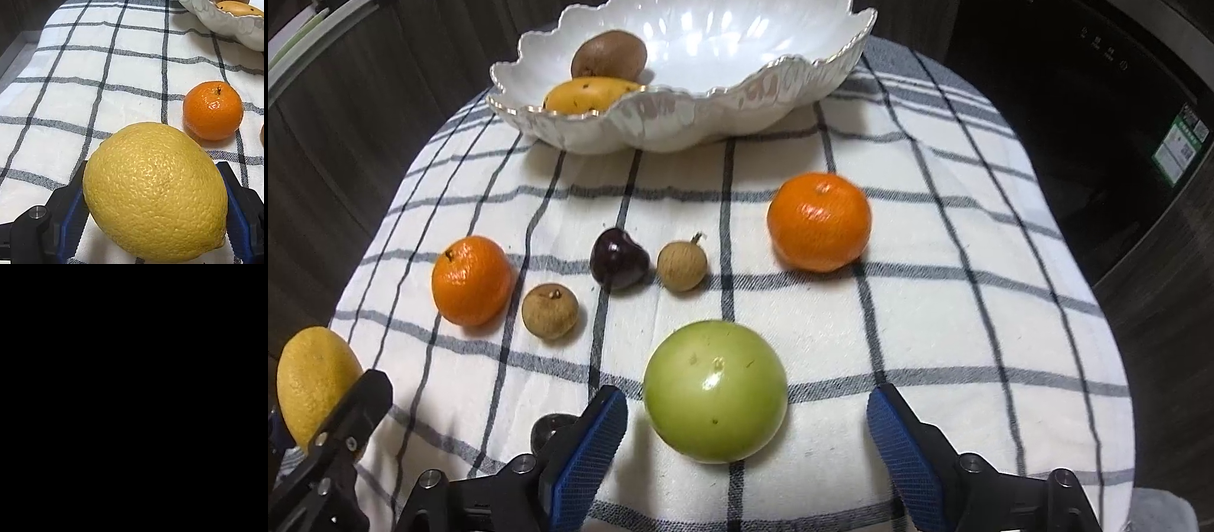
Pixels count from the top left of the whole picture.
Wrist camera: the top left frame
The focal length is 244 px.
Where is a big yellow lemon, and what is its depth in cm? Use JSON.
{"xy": [155, 193], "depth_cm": 7.6}
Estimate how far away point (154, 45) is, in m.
0.27
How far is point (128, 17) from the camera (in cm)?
31.7
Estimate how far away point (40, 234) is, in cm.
6.3
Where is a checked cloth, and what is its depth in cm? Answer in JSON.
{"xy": [118, 57], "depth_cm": 25.9}
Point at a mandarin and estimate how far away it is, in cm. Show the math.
Location: (213, 110)
Edge pixels: (212, 80), (212, 142)
Apparent span = 142 - 80 = 62 px
Real span ≈ 4.6 cm
Distance from the camera = focal length × real span / apparent span = 244 × 4.6 / 62 = 18.1 cm
